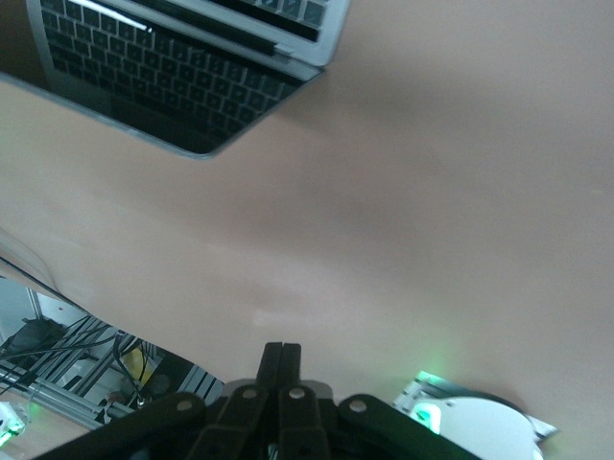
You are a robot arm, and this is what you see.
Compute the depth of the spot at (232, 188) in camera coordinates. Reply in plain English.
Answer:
It's 42.6 cm away.
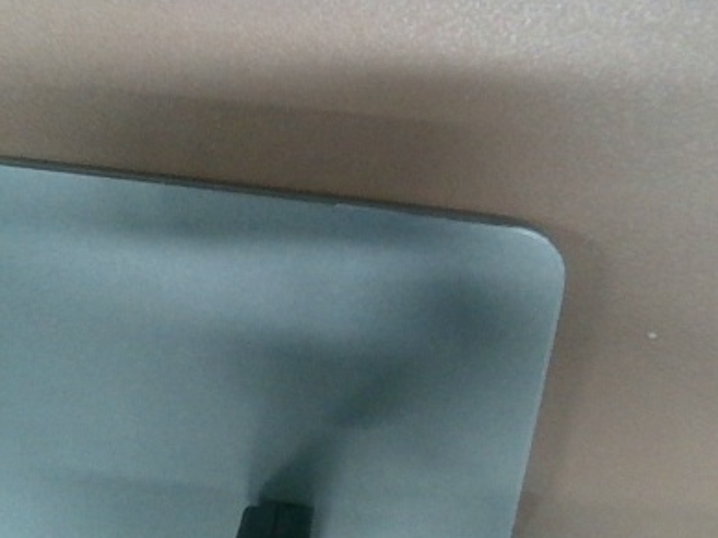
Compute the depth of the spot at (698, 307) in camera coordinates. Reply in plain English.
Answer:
It's 14.6 cm away.
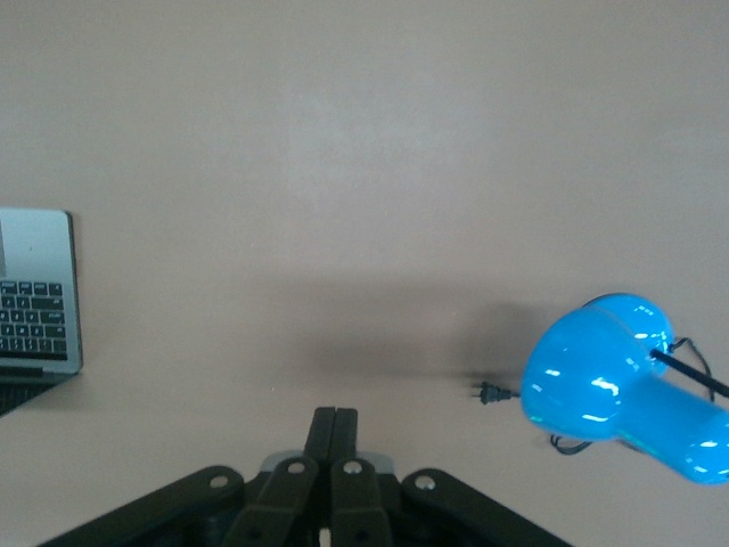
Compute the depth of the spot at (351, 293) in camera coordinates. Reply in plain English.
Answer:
It's 56.3 cm away.
